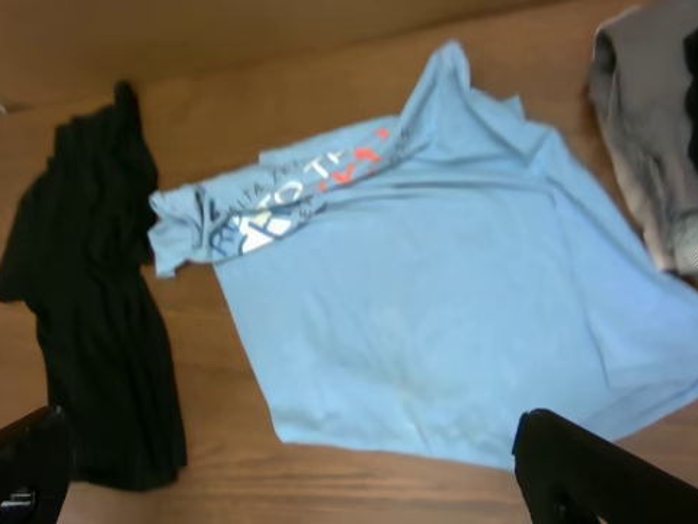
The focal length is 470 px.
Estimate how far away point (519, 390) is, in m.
0.459
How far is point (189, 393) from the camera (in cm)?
60.9
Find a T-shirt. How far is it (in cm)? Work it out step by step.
Position in the image: (451, 299)
Edges: (271, 414), (590, 178)
Apparent size = √((590 - 271)² + (414 - 178)²) = 397 px
Physical size ≈ 42.1 cm
Distance = focal length × physical size / apparent size = 470 × 42.1 / 397 = 49.8 cm
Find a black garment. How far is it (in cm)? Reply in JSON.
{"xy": [76, 252], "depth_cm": 71.5}
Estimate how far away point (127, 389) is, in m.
0.628
